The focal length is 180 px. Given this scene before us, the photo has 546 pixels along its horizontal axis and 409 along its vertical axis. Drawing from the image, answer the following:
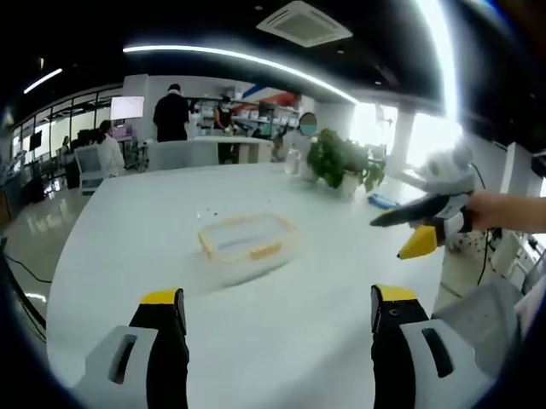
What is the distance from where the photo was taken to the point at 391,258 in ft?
1.342

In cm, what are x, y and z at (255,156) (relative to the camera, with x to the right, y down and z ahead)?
(-44.9, -94.1, 342.8)

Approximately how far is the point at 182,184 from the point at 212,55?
4.304 meters

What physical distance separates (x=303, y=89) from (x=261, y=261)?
5.922 metres

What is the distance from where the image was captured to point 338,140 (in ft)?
2.485

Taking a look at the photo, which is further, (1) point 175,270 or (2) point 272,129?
(2) point 272,129

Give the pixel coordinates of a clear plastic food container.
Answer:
[247, 238]

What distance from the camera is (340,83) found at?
3901mm

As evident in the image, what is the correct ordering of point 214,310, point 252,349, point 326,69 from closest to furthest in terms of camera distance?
point 252,349 < point 214,310 < point 326,69

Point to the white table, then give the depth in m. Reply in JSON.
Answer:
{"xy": [171, 221], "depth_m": 0.433}

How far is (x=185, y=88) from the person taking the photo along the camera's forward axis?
362.1cm

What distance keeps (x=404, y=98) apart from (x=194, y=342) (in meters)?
5.782

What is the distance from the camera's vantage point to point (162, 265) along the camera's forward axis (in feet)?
0.951

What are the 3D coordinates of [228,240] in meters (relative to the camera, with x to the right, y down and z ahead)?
(-0.117, 0.084, 0.407)

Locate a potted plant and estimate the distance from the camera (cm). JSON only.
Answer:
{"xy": [341, 162], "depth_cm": 71.5}

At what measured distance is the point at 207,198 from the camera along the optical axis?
599 millimetres

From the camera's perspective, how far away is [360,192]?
0.950m

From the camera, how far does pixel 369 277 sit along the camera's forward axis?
1.127 ft

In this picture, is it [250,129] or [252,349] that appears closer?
[252,349]

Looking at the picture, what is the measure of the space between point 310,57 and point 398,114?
2.864 m
